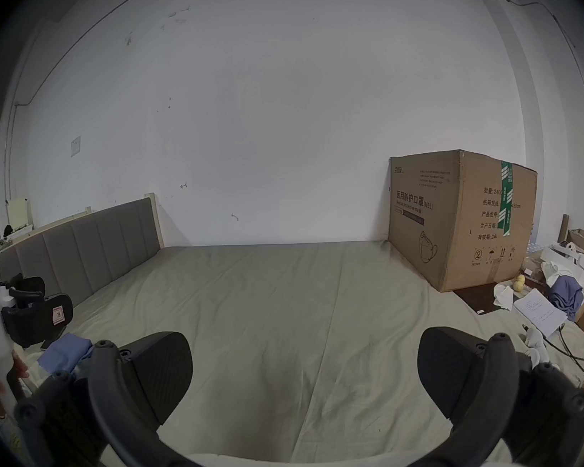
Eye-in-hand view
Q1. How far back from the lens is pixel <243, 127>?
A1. 1.038 meters

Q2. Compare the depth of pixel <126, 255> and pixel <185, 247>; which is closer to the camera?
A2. pixel <126, 255>

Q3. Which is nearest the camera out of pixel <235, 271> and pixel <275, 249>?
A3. pixel <235, 271>

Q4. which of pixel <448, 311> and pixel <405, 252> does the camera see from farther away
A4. pixel <405, 252>

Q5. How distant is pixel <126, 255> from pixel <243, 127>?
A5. 0.975 meters

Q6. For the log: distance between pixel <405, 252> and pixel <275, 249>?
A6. 0.676 meters

